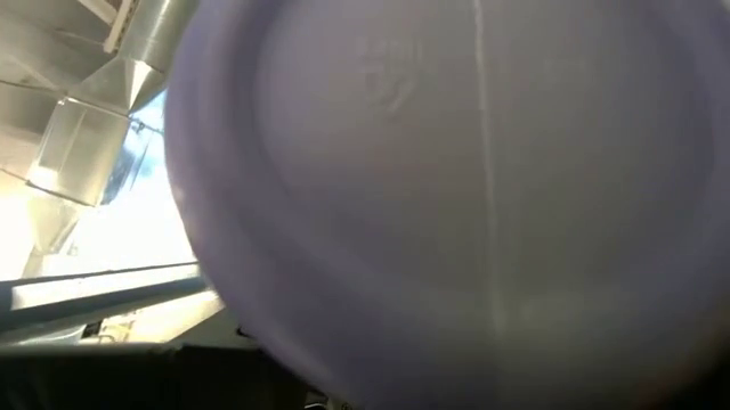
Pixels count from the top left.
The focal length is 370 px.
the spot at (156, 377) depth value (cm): 3.5
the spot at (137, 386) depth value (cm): 3.5
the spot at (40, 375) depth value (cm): 3.4
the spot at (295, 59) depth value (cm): 7.6
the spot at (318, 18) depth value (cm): 7.5
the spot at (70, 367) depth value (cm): 3.4
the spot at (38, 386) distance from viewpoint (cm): 3.5
